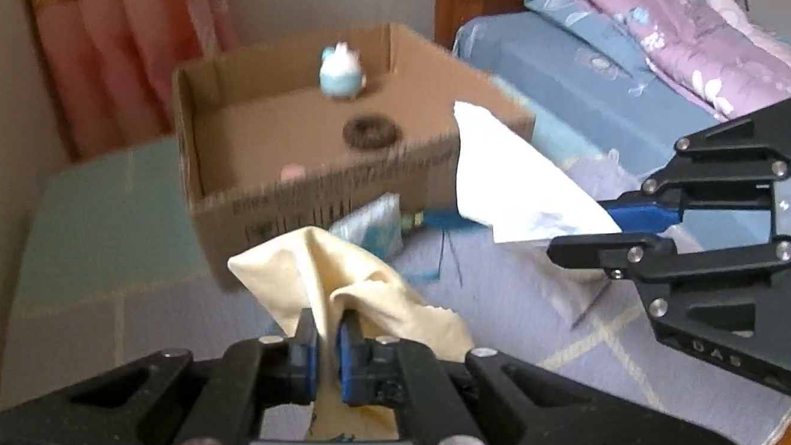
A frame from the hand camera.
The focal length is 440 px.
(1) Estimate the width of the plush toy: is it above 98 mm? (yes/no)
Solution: no
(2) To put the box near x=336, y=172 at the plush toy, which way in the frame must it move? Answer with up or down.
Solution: up
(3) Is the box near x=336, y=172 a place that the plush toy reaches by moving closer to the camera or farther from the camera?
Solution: closer
